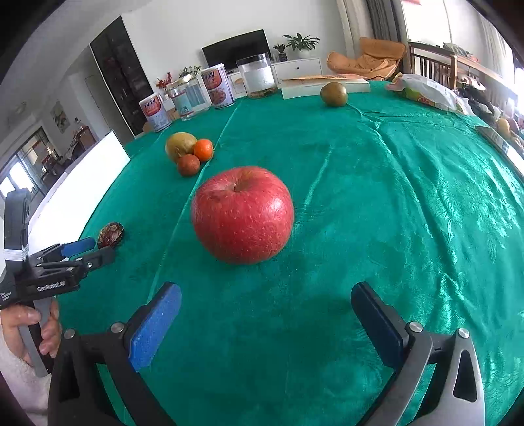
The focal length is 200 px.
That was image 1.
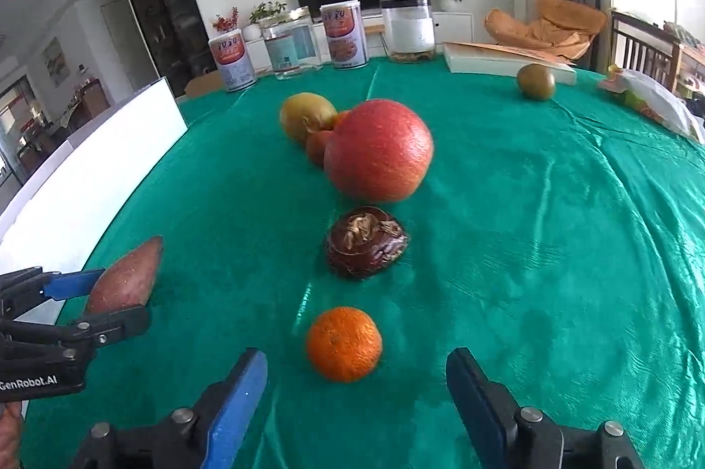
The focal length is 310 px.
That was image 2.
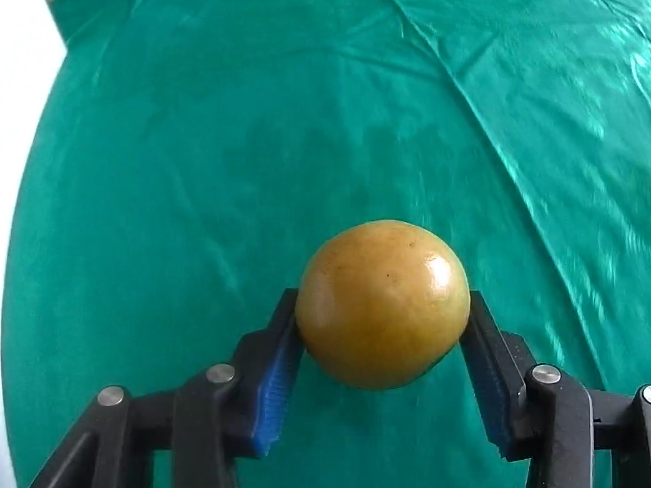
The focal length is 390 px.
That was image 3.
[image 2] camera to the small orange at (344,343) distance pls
~12.1 centimetres
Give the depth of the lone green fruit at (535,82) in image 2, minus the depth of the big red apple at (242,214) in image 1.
15.4 centimetres
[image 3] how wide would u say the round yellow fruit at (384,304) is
~4.4 centimetres
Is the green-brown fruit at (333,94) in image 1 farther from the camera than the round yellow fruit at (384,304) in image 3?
yes
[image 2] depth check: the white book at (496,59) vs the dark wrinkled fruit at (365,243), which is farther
the white book
